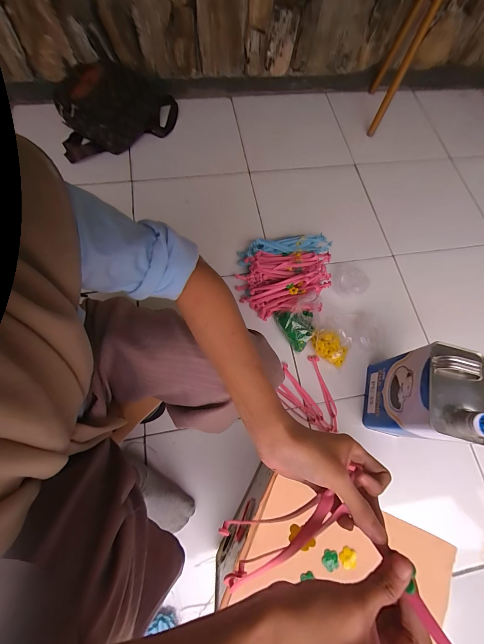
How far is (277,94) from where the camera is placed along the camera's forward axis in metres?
1.009

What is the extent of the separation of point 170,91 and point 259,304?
2.769 ft

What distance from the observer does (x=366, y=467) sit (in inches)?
9.65

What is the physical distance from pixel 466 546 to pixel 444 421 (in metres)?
0.393

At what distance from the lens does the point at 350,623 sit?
0.168 metres

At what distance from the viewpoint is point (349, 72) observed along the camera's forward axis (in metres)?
1.010

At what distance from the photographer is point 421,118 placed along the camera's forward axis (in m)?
1.033

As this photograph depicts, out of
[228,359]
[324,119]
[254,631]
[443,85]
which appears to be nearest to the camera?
[254,631]

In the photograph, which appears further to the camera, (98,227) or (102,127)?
(102,127)

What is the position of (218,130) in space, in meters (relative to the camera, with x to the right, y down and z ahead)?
(-0.085, -0.696, 0.971)

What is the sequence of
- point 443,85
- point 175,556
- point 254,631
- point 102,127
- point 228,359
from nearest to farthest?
point 254,631 < point 228,359 < point 175,556 < point 102,127 < point 443,85

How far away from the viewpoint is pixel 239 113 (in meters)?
1.016

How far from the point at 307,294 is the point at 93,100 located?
848 mm

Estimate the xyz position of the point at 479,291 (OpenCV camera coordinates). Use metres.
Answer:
(0.726, -0.094, 0.818)

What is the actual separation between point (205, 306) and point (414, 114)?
1298 mm

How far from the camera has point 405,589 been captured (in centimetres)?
18.8

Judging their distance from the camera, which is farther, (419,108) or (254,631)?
(419,108)

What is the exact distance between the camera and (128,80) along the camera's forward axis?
829 mm

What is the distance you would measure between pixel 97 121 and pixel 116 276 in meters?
0.823

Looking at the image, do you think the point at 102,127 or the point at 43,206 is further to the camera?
the point at 102,127

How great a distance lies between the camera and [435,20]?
3.104 ft

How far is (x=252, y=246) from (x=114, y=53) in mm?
767

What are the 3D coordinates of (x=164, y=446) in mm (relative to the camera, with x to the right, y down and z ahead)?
(-185, 295, 635)
